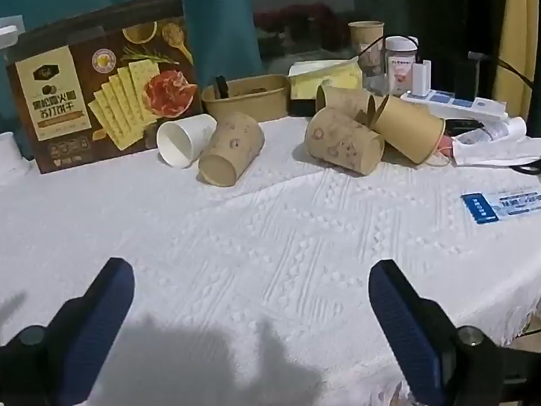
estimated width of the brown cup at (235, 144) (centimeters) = 6.1
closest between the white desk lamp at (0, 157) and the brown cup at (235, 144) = brown cup
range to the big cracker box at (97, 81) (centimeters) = 54.3
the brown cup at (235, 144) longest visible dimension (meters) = 0.104
